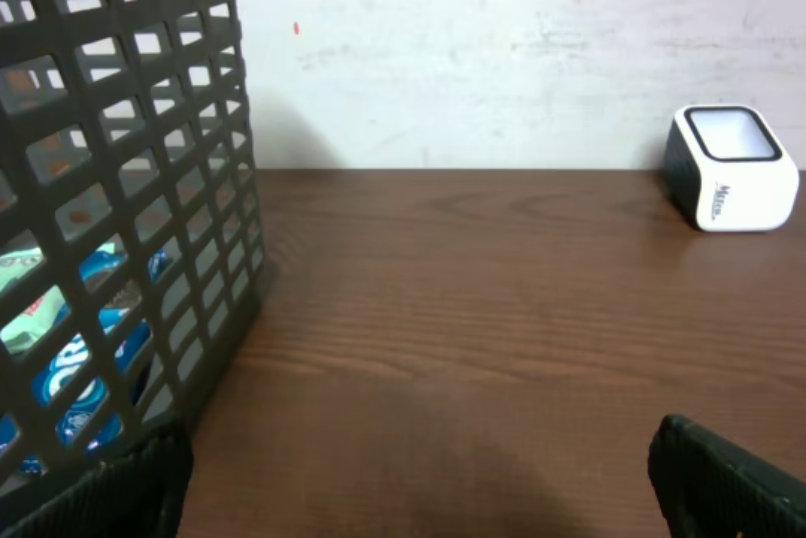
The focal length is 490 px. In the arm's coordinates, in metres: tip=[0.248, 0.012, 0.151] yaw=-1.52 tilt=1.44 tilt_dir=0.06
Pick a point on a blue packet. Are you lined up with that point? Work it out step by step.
Blue packet: pixel (69, 374)
Going straight down, the gripper lands: below the picture
Gap right in the picture ≈ -0.137 m
Gap up in the picture ≈ 0.072 m
Picture right, in the arm's axes = (cos(yaw), sin(yaw)) = (cos(-1.52), sin(-1.52)) = (0.051, -0.999)
Picture up, in the arm's axes = (-sin(yaw), cos(yaw)) = (0.999, 0.051)
Move = gap right * picture right + gap up * picture up = -0.137 * (0.051, -0.999) + 0.072 * (0.999, 0.051) = (0.065, 0.141) m
Target = tip + move = (0.248, 0.012) + (0.065, 0.141) = (0.313, 0.153) m
Distance to move = sqrt(0.065^2 + 0.141^2) = 0.155 m
Lined up (within 0.02 m)? 0.155 >= 0.02, so no
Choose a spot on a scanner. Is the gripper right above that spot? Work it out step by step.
Scanner: pixel (732, 169)
Going straight down, the gripper lands: below the picture
Gap right in the picture ≈ 0.275 m
Gap up in the picture ≈ 0.344 m
Picture right, in the arm's axes = (cos(yaw), sin(yaw)) = (cos(-1.52), sin(-1.52)) = (0.051, -0.999)
Picture up, in the arm's axes = (-sin(yaw), cos(yaw)) = (0.999, 0.051)
Move = gap right * picture right + gap up * picture up = 0.275 * (0.051, -0.999) + 0.344 * (0.999, 0.051) = (0.358, -0.257) m
Target = tip + move = (0.248, 0.012) + (0.358, -0.257) = (0.606, -0.245) m
Distance to move = sqrt(0.358^2 + (-0.257)^2) = 0.441 m
Lined up (within 0.02 m)? 0.441 >= 0.02, so no
